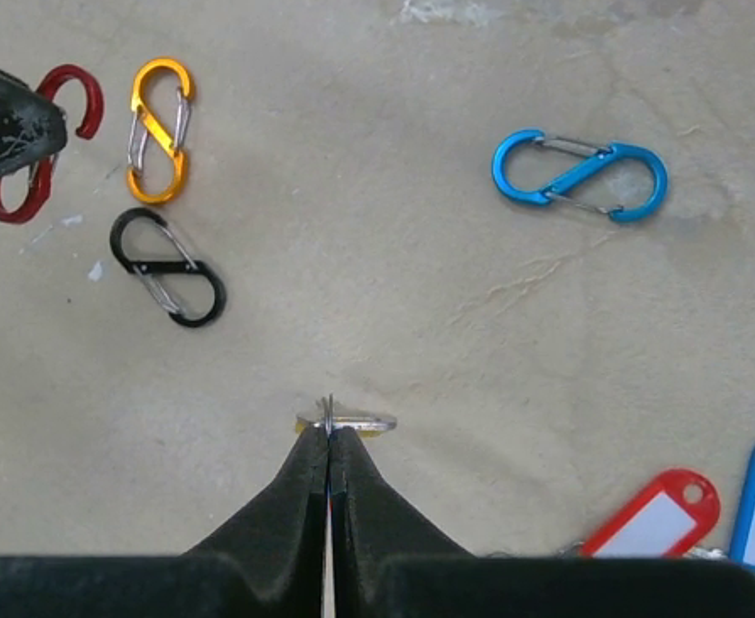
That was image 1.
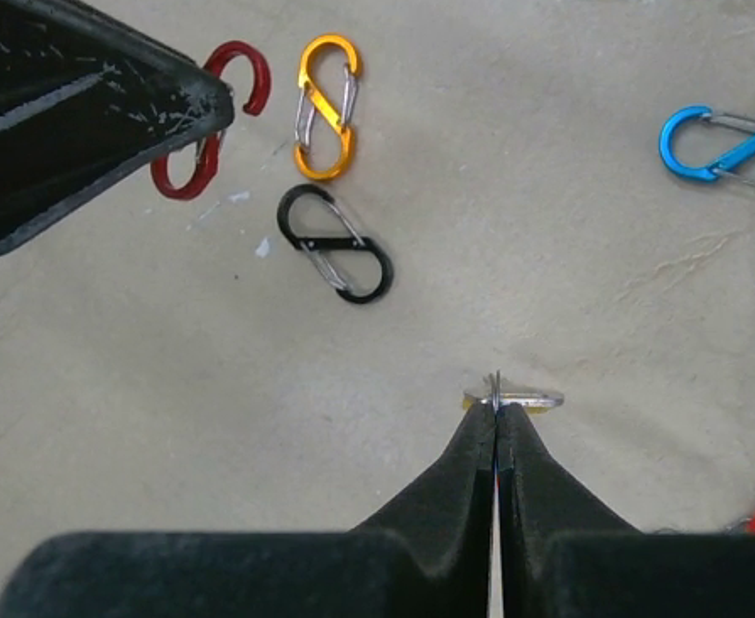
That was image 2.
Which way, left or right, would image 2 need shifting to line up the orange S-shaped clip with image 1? Left
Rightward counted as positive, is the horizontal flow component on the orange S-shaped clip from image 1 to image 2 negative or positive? Positive
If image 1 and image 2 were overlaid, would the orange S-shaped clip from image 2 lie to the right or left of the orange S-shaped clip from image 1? Right
